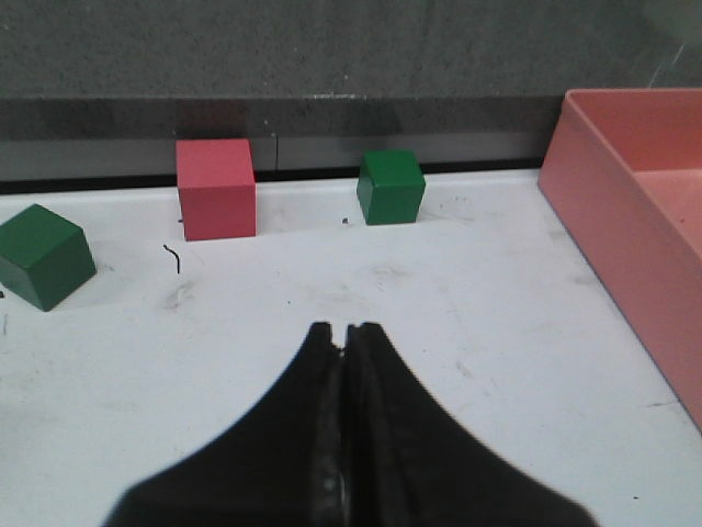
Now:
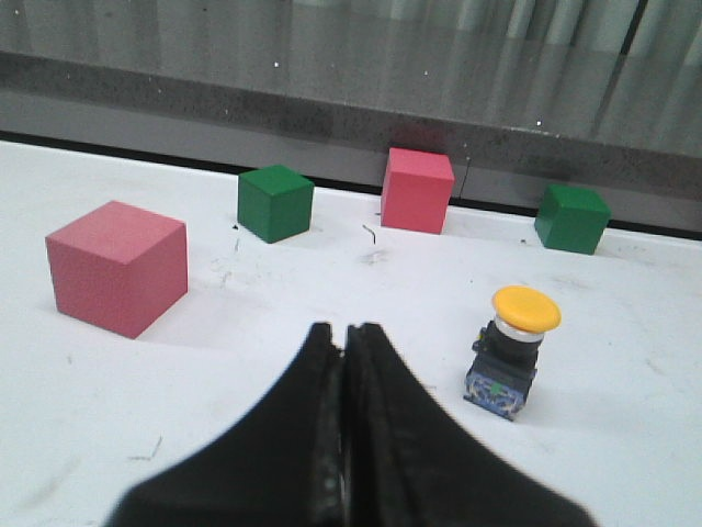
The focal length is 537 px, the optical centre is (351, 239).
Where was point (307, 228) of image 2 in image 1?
[94, 272]
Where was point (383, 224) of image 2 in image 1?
[187, 238]
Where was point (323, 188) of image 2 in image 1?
[106, 192]
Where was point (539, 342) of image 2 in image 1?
hidden
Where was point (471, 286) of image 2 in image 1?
[288, 308]
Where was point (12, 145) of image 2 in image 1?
out of view
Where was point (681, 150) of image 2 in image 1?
[496, 90]
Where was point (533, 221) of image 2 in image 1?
[356, 185]
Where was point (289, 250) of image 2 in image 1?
[72, 316]
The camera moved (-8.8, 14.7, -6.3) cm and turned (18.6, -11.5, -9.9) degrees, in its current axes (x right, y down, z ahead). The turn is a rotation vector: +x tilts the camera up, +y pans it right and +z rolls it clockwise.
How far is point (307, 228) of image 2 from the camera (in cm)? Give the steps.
Same point in image 1: (94, 272)
Lens distortion: small
Corrected for the turn = (94, 272) rotated by (-18.6, 11.5, 9.9) degrees = (189, 411)
Disparity in y = 411 - 228 = 183 px
Pixels from centre = 411 - 239 = 172 px
Depth = (focal length * move down - pixels from centre * move ahead) / disparity = (537 * 14.7 - 172 * (-6.3)) / 183 = (7893.9 - (-1083.6)) / 183 = 8977.5 / 183 = 49.1 cm
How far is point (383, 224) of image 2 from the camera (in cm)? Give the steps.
Same point in image 1: (187, 238)
Lens distortion: small
Corrected for the turn = (187, 238) rotated by (-18.6, 11.5, 9.9) degrees = (282, 395)
Disparity in y = 395 - 224 = 171 px
Pixels from centre = 395 - 239 = 156 px
Depth = (focal length * move down - pixels from centre * move ahead) / disparity = (537 * 14.7 - 156 * (-6.3)) / 171 = (7893.9 - (-982.8)) / 171 = 8876.7 / 171 = 51.9 cm
